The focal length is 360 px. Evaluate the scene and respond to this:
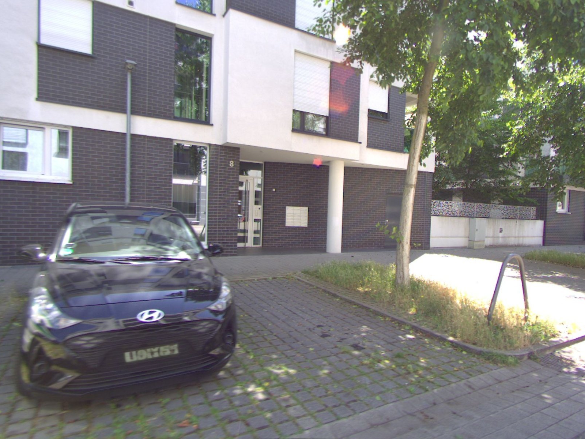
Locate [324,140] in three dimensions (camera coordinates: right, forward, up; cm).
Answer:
(101, 1122, 236)

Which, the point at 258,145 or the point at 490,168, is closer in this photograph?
the point at 258,145

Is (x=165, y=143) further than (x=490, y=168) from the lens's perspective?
No

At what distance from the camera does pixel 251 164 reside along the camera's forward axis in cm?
1405

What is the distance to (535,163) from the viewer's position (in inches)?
491

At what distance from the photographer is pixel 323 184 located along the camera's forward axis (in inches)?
531

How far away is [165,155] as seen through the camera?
9.39 metres

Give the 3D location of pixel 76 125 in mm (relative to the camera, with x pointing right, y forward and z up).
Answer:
(-4958, 8419, 2079)

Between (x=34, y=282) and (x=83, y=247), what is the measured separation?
2.64 m

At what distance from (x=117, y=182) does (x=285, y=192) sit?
19.4 ft

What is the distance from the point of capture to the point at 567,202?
20.2m

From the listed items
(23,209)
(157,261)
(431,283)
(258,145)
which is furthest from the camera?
(258,145)

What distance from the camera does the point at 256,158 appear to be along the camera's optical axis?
42.5 feet

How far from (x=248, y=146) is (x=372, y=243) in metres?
6.30

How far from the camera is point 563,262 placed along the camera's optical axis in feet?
36.7

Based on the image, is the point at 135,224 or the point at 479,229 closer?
the point at 135,224

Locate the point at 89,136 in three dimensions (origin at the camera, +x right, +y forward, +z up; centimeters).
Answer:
(-477, 857, 187)

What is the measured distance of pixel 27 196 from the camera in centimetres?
807

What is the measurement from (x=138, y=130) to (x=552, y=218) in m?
21.0

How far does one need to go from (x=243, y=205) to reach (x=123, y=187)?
6.52m

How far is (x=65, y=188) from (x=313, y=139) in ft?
21.7

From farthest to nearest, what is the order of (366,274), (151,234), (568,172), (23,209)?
(568,172) → (23,209) → (366,274) → (151,234)

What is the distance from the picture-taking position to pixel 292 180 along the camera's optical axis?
13.3 metres
